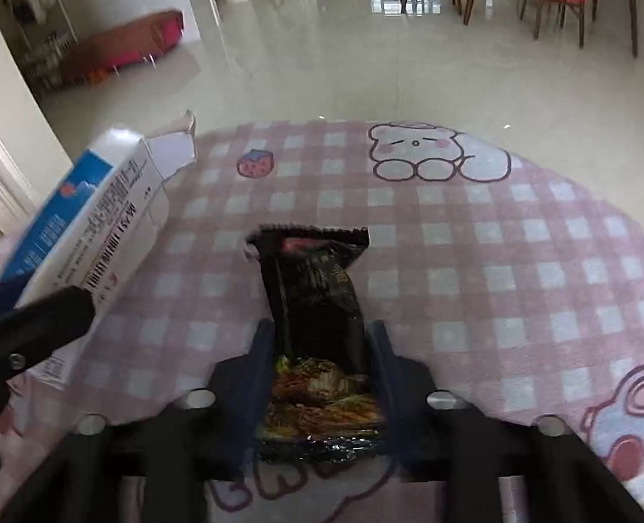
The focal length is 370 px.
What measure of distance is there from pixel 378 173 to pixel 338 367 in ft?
0.355

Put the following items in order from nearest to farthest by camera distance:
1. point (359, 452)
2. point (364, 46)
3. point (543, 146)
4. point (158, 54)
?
1. point (359, 452)
2. point (543, 146)
3. point (364, 46)
4. point (158, 54)

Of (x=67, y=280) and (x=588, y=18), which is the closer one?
(x=67, y=280)

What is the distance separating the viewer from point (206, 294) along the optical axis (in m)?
0.148

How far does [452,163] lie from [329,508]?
0.529 ft

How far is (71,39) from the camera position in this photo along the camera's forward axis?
7.580ft

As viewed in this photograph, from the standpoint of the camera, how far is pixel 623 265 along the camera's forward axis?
0.124 metres

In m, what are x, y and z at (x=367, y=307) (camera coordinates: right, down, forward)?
(0.017, 0.017, 0.136)

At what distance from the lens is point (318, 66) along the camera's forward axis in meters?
1.771

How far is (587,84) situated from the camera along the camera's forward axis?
4.672 feet

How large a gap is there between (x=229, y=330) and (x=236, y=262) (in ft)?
0.105

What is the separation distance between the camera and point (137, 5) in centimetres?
214.0

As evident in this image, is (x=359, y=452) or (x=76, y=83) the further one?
(x=76, y=83)

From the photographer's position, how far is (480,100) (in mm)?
1401

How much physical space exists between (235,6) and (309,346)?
12.985 feet

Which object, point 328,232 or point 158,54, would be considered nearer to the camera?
point 328,232

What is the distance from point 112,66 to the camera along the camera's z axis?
2323mm

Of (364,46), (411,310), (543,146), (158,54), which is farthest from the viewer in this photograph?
(158,54)

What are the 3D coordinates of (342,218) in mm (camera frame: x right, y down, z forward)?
(9, -19, 165)

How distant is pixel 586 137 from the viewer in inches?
46.33

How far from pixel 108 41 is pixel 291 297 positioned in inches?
123.93

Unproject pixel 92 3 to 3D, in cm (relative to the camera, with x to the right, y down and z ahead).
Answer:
(-194.5, -213.9, 206.7)
